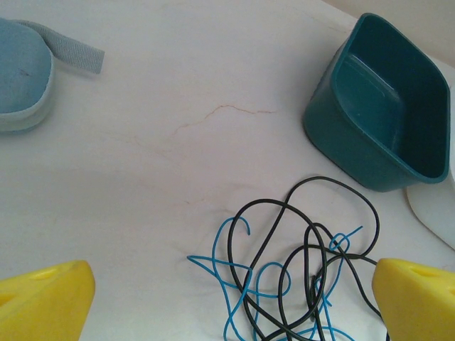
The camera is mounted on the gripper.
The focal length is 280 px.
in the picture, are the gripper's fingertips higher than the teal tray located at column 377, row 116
nope
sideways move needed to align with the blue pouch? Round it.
left by 13 cm
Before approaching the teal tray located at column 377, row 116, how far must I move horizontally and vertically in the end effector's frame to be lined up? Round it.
right by 21 cm, down by 3 cm
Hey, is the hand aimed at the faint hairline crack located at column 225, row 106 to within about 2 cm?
yep
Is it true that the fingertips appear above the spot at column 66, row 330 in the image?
yep
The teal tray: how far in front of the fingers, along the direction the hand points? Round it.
32 cm
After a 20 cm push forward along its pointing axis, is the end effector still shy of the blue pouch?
nope
